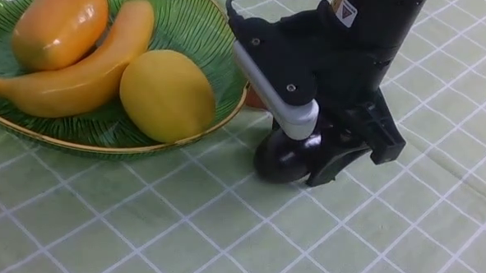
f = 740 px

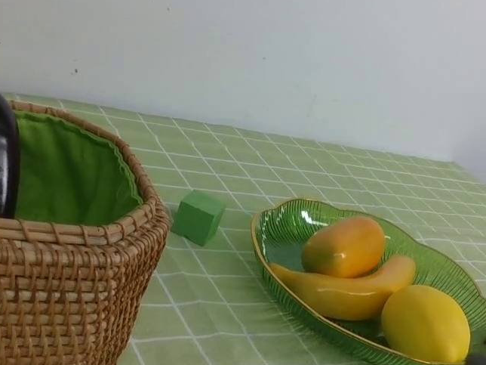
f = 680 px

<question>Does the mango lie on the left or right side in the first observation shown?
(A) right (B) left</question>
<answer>B</answer>
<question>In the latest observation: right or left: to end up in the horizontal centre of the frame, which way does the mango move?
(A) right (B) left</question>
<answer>B</answer>
